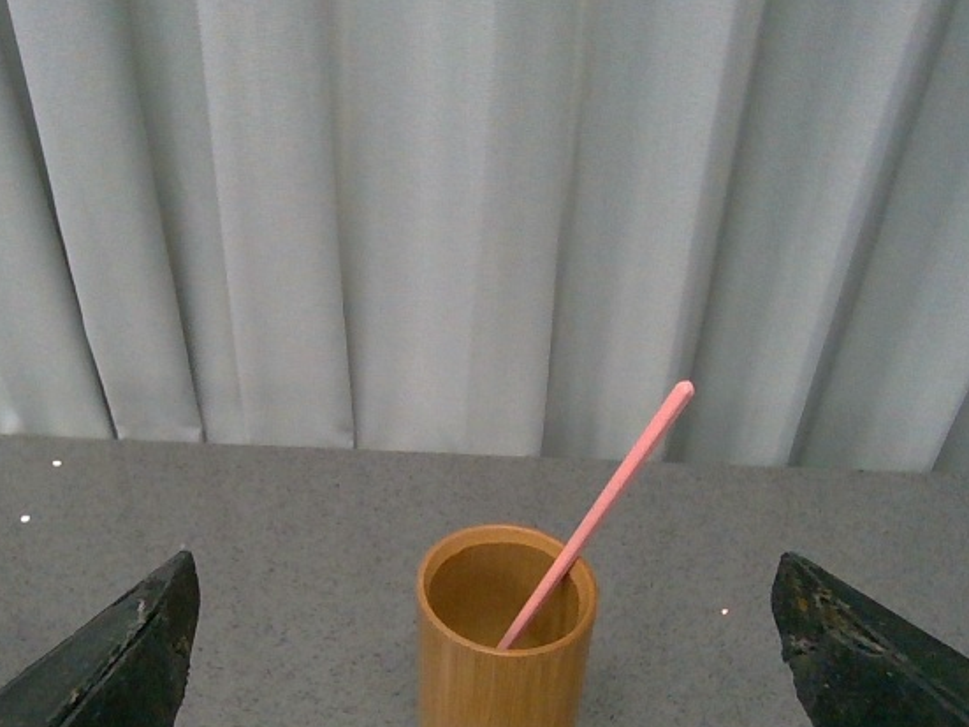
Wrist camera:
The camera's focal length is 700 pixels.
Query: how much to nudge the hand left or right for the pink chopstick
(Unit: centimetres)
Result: From here, 10.4 centimetres right.
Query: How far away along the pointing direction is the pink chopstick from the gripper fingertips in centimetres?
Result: Approximately 18.6 centimetres.
